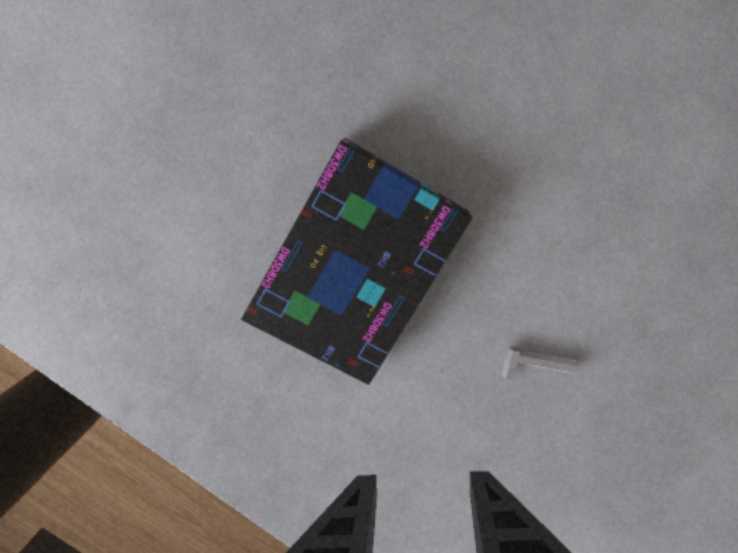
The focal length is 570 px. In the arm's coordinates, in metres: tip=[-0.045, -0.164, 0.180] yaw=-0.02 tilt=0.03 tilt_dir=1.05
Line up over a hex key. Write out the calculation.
Hex key: at (535, 360)
Where the gripper would land: (414, 275)
Gap right in the image: about 0.063 m
Gap up in the image: about -0.053 m
Image right, in the arm's axes = (cos(yaw), sin(yaw)) = (cos(-0.02), sin(-0.02)) = (1.000, -0.020)
Image up, in the arm's axes = (-sin(yaw), cos(yaw)) = (0.020, 1.000)
Move = gap right * image right + gap up * image up = 0.063 * (1.000, -0.020) + (-0.053) * (0.020, 1.000) = (0.062, -0.054) m
New position = tip + move = (-0.045, -0.164) + (0.062, -0.054) = (0.017, -0.218) m
Length of the move = sqrt(0.062^2 + (-0.054)^2) = 0.082 m
Lined up before moving (within 0.02 m)? 0.082 >= 0.02, so no
